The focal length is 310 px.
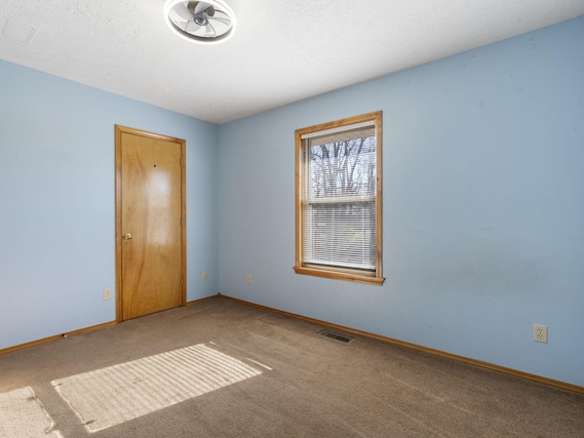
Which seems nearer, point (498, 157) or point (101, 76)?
point (498, 157)

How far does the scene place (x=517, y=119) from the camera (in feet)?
7.77

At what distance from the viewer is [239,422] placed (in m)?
1.81

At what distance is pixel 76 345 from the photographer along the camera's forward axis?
2887 mm

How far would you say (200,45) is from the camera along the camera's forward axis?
2486 mm

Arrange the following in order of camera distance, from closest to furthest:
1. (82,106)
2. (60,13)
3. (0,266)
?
(60,13)
(0,266)
(82,106)

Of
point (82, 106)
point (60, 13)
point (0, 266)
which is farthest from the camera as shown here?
point (82, 106)

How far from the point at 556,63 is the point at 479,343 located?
217cm

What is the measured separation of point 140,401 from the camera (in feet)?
6.58

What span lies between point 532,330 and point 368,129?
2.20m

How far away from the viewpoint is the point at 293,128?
3.79 metres

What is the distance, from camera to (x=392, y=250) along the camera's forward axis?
2994 mm

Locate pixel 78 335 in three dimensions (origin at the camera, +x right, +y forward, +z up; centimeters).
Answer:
(-219, 312, -120)

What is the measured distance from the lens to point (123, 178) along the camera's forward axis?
359 cm

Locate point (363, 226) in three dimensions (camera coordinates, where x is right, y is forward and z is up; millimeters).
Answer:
(753, 3251, -75)

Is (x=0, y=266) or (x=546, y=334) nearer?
(x=546, y=334)

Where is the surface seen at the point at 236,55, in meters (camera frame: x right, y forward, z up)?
(-0.48, 2.65, 1.41)

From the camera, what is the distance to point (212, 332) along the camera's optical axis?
3239 millimetres

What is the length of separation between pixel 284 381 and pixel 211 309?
80.6 inches

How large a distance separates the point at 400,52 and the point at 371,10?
66 cm

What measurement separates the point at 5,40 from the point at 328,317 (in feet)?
12.5

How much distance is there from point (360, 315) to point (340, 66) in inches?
96.2

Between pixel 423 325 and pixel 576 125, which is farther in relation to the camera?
pixel 423 325
